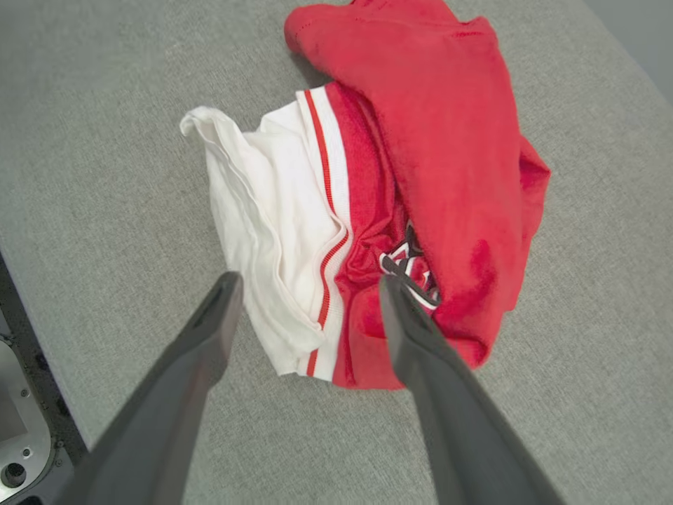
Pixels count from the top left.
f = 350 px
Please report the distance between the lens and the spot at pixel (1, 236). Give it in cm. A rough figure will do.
20 cm
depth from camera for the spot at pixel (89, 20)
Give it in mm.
219 mm
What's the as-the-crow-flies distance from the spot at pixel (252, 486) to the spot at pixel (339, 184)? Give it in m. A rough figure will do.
0.17 m
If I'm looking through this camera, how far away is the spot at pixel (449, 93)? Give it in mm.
188 mm
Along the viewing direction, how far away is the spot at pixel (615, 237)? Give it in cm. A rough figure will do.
24 cm
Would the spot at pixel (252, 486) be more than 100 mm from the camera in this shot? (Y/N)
Y
